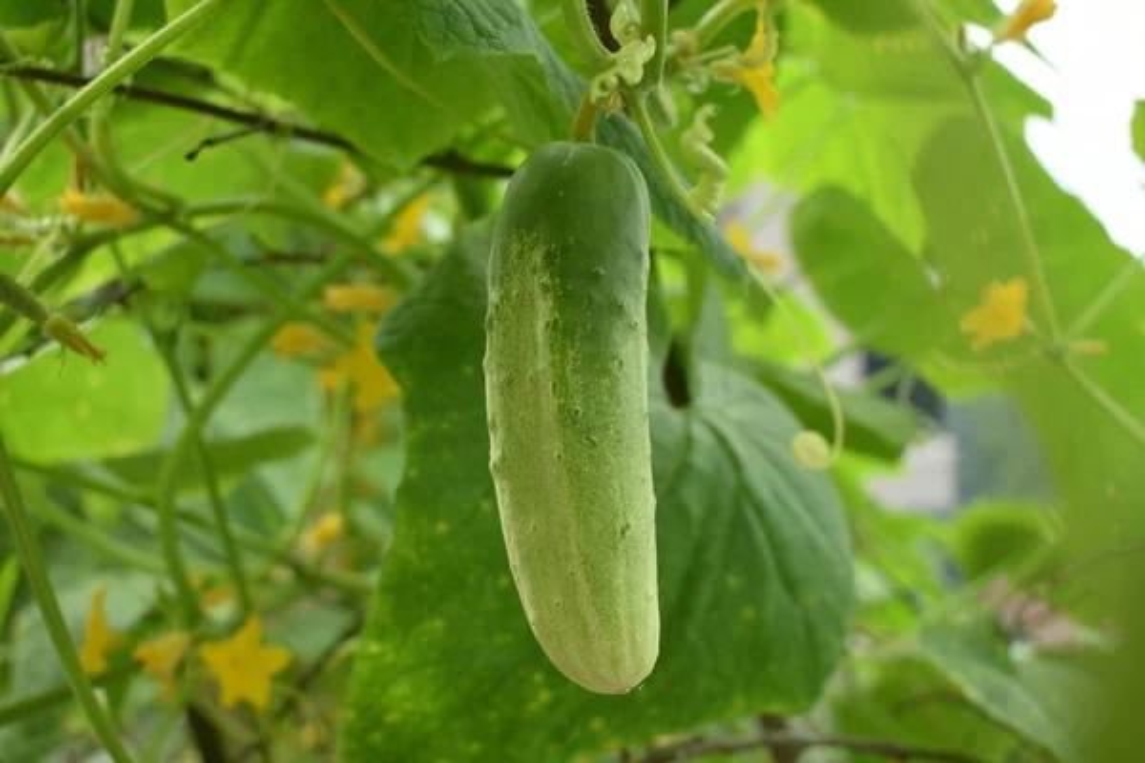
length the curly tendril located at 703,163 please
(Unit: centimetres)
Answer: 3.2
Where along the depth axis is the curly tendril located at 703,163, counting from the camera in centimetres?
Answer: 47.1
Tell me if the yellow flower located at 245,664 is wider than 2 cm. Yes or no?
Answer: yes
Does the width of the cucumber located at 577,411 exceed 2 cm? Yes or no?
Answer: yes
